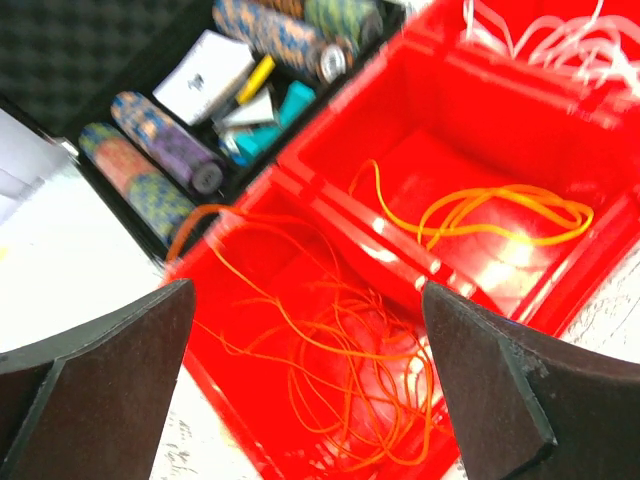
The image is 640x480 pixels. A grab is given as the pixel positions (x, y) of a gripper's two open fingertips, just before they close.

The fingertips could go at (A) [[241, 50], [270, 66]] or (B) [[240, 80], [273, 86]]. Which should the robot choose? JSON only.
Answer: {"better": "B", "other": "finger_hits_object"}

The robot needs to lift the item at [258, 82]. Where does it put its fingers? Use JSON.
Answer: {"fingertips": [[237, 75], [281, 84]]}

